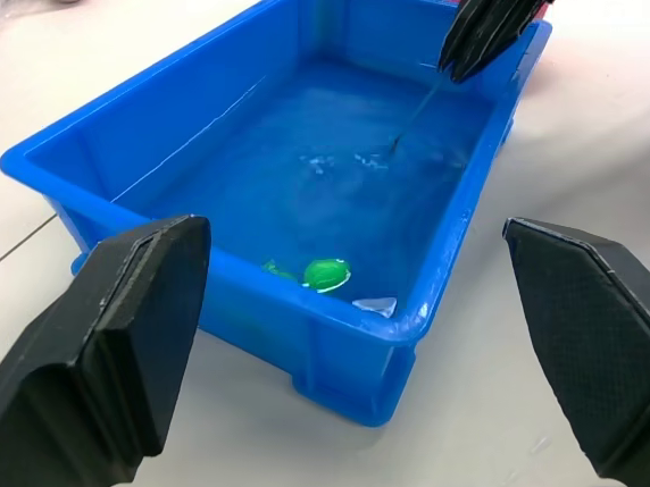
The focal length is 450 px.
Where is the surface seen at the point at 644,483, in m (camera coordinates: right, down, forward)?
(0.045, 0.034, 0.061)

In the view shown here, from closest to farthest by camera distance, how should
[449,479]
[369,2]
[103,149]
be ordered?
[449,479]
[103,149]
[369,2]

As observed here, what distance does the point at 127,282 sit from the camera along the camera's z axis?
0.209ft

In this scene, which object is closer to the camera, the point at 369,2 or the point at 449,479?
the point at 449,479

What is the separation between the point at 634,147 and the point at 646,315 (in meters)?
0.375

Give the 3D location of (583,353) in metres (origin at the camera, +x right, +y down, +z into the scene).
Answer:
(0.042, 0.018, 0.070)

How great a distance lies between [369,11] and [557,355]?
35.1 cm

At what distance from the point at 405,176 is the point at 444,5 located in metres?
0.142

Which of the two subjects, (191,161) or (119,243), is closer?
(119,243)

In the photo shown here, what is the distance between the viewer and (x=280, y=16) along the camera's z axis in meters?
0.341

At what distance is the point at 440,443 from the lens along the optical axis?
0.615 feet

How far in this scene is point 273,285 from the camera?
157 mm

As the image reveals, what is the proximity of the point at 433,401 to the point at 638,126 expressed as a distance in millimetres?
335

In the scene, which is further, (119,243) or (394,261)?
(394,261)

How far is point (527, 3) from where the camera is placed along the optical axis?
0.810 feet

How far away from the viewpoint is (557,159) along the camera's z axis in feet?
1.114

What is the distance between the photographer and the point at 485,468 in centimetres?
18.0

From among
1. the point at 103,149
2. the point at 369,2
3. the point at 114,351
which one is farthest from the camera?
the point at 369,2

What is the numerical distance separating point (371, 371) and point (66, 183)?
0.148 meters

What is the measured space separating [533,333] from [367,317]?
6.7cm

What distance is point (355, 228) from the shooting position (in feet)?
0.873

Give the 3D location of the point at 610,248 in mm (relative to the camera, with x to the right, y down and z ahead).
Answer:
(47, 1, 71)

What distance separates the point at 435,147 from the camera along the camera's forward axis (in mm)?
326
